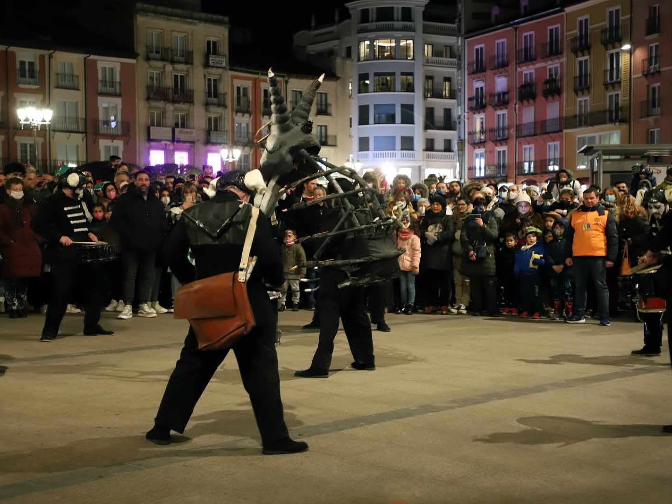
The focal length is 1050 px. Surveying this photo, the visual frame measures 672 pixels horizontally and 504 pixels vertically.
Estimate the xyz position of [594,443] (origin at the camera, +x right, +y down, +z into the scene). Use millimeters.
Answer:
(1913, 1417, 7726)

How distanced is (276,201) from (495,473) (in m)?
4.34

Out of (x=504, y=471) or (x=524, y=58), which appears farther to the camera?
(x=524, y=58)

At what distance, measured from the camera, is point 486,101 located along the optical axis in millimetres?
70976

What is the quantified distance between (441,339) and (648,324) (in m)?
2.93

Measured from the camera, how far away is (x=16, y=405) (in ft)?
30.3

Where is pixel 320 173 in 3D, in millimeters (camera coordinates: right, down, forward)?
(-153, -771, 10299)

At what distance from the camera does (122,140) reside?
2559 inches

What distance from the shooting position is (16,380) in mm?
10654

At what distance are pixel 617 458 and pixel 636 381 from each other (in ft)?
11.5

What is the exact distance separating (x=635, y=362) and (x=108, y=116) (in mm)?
56009

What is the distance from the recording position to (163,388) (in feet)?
33.3

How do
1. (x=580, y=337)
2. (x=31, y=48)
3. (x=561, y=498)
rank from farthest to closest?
(x=31, y=48), (x=580, y=337), (x=561, y=498)

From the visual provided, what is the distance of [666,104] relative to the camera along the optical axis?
5550cm

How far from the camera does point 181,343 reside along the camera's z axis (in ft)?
45.0

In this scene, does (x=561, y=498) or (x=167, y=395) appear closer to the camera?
(x=561, y=498)

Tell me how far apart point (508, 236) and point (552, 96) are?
160 ft

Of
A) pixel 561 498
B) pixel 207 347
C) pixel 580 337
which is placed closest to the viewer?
pixel 561 498

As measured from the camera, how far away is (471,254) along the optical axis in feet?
58.4

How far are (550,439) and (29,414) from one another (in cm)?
429

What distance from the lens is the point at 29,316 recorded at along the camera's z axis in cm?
1756

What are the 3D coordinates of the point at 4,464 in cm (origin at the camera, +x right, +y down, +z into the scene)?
(-224, 143, 709)
